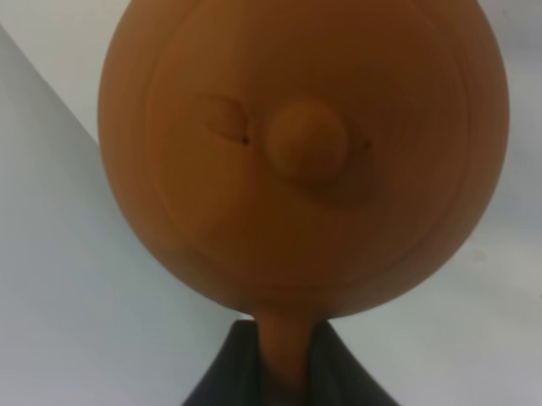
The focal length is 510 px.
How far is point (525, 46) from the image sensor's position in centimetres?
15.5

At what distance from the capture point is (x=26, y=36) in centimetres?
32.1

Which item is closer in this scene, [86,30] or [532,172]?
[532,172]

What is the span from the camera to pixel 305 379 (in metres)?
0.100

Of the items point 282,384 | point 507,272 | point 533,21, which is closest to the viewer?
point 282,384

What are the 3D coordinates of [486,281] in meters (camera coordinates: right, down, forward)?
(0.092, 0.034, 0.221)

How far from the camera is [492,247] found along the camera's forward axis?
0.209 metres

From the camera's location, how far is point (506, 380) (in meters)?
0.252

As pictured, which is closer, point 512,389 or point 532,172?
point 532,172

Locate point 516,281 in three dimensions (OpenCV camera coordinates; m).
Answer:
(0.100, 0.033, 0.212)

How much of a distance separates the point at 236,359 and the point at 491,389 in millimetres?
223

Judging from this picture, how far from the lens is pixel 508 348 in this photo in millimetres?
237

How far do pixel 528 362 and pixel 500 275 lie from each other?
51 millimetres

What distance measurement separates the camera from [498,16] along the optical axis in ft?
0.500

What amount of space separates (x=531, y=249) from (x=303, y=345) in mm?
137

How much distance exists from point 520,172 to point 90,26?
0.225 meters

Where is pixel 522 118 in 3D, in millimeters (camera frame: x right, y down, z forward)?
(83, -27, 172)

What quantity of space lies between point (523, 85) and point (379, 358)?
19.9 cm

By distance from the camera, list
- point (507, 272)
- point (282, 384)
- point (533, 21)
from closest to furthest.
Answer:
point (282, 384)
point (533, 21)
point (507, 272)

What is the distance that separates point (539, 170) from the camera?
0.587ft

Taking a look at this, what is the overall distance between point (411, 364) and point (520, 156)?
16.0 centimetres

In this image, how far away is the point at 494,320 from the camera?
0.762 ft
